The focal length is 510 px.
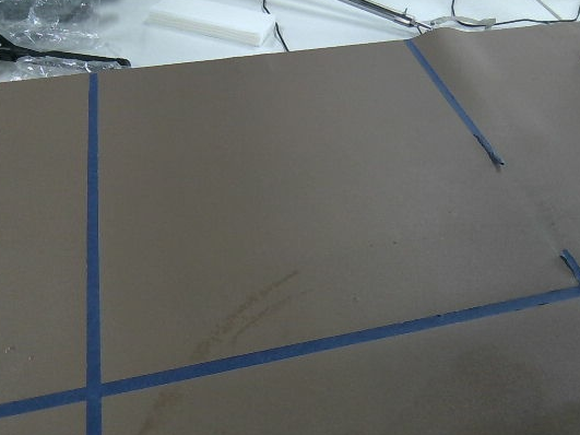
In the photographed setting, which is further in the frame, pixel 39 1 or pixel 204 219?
pixel 39 1

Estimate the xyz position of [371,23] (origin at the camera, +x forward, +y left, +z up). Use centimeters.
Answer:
(91.1, -14.5, 34.2)

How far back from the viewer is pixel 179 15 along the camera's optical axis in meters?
0.876

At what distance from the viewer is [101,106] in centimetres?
56.5

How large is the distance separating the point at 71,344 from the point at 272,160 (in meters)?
0.256

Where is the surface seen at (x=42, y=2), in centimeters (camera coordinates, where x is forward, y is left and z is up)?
(78.3, 38.1, 33.0)

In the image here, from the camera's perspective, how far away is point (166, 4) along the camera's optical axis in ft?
2.956

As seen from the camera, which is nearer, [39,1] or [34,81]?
[34,81]

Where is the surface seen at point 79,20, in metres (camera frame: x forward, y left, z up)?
(0.813, 0.336, 0.314)

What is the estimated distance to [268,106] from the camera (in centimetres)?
57.6

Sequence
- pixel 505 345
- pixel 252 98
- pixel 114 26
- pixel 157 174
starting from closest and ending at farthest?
pixel 505 345 < pixel 157 174 < pixel 252 98 < pixel 114 26

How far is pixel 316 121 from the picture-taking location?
56.2 centimetres

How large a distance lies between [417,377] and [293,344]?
0.095 m

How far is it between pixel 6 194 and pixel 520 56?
621 millimetres

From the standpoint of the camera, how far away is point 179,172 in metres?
0.502

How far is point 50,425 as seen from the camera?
13.34 inches

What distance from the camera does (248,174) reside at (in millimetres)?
505

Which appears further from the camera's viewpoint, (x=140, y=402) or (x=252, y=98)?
(x=252, y=98)

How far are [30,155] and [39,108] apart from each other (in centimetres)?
7.6

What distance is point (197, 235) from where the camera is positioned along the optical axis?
45.1 cm

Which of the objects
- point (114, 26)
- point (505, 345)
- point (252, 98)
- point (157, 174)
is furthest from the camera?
point (114, 26)

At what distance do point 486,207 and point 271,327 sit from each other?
24.2 centimetres

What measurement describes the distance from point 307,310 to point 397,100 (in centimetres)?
30.1
